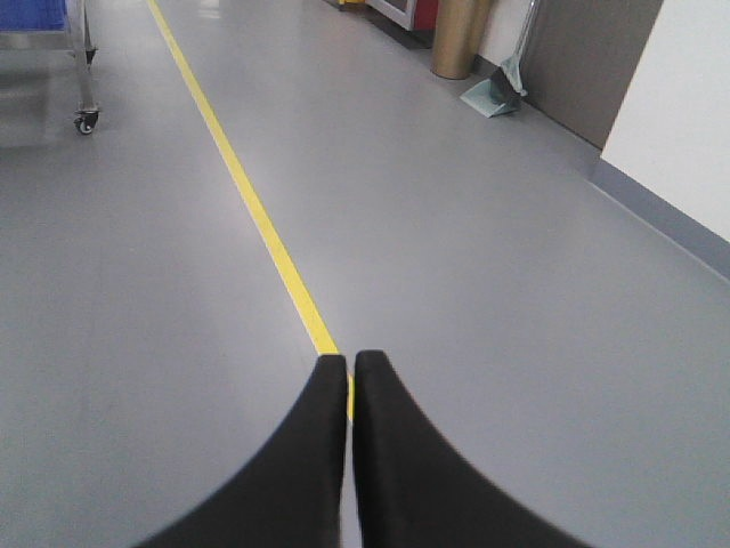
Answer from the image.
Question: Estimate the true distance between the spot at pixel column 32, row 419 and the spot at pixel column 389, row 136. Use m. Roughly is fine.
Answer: 1.6

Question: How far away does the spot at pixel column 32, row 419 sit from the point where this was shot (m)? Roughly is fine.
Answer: 1.2

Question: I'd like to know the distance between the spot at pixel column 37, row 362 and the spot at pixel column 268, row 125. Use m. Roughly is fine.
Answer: 1.3

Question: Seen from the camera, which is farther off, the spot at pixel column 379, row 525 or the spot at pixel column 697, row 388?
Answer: spot at pixel column 697, row 388

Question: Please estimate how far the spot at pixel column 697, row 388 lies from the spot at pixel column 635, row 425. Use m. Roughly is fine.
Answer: 0.3

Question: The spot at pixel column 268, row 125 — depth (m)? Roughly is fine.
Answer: 2.3

